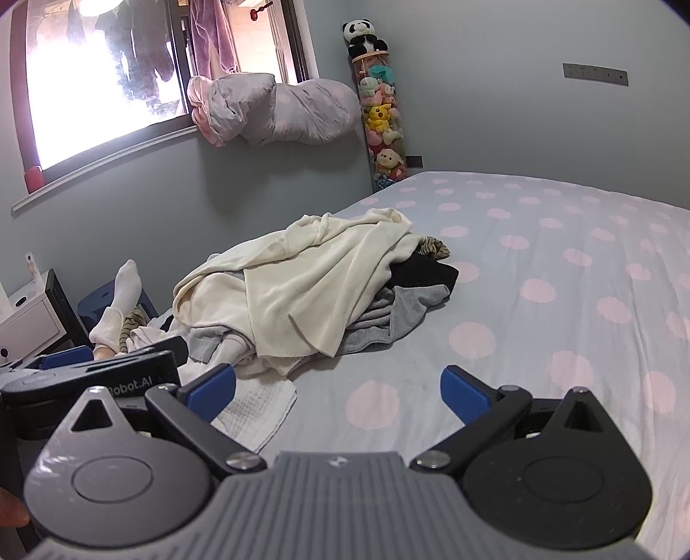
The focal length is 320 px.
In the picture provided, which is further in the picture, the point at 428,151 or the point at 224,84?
the point at 428,151

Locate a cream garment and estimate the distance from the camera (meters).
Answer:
[310, 275], 0.462 meters

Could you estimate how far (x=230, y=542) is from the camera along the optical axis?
3.3 centimetres

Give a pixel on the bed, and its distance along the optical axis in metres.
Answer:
(539,310), 0.418 metres

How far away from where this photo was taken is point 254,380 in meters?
0.388

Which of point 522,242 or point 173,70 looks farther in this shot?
point 173,70

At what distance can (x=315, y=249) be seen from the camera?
53.7 centimetres

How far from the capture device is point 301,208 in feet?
6.221

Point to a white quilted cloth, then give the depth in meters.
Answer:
(258, 409), 0.363 meters

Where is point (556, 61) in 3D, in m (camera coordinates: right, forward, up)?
(1.286, 1.200, 1.323)

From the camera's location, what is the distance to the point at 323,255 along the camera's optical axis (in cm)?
51.7

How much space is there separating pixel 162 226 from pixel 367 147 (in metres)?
1.627

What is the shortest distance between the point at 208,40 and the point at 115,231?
1.877 m

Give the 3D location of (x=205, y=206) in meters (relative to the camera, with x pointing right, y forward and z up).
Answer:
(-0.645, 1.425, 0.382)

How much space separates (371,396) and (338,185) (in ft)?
6.267

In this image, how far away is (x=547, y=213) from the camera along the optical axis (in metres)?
0.732

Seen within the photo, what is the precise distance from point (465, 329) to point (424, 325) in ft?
0.205

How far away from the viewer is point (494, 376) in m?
0.339

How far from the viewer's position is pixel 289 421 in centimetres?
35.0

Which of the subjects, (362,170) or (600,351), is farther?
(362,170)
